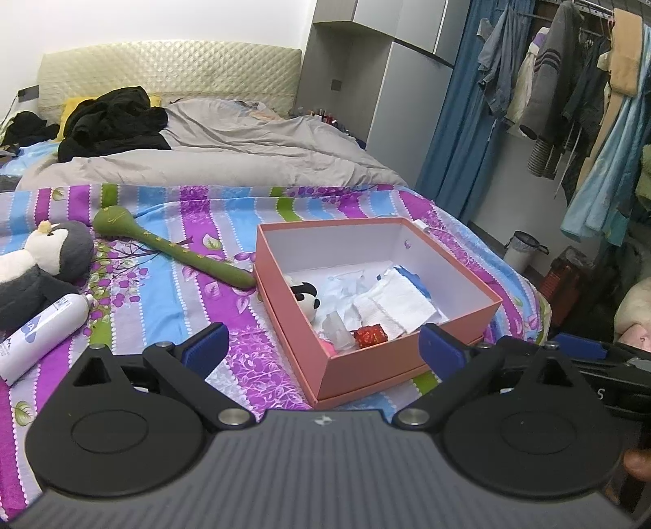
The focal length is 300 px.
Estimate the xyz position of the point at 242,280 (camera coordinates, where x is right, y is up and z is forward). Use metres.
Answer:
(-0.153, -0.046, 0.554)

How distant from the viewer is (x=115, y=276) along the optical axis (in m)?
0.497

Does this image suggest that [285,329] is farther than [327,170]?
No

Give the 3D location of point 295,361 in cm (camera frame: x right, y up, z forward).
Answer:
(-4.1, -14.7, 40.5)

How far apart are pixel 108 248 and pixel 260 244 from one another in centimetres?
35.3

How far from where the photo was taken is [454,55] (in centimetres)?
195.3

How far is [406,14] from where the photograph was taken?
1.539 m

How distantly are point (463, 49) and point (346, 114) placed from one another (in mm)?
1200

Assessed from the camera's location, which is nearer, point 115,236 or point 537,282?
point 115,236

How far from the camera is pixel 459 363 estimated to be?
0.095 metres

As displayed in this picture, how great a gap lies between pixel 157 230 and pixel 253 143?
59.7cm

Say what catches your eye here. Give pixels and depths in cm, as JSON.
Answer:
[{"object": "pink box", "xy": [379, 326], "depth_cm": 49.3}, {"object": "striped bedspread", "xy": [171, 285], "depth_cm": 51.8}]

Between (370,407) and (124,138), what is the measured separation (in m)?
1.110

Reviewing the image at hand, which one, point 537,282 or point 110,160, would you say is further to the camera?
point 537,282

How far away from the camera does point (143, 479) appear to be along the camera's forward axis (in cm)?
3.6

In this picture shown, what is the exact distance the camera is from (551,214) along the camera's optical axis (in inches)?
71.78

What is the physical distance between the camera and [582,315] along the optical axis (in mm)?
1202

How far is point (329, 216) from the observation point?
2.800 ft
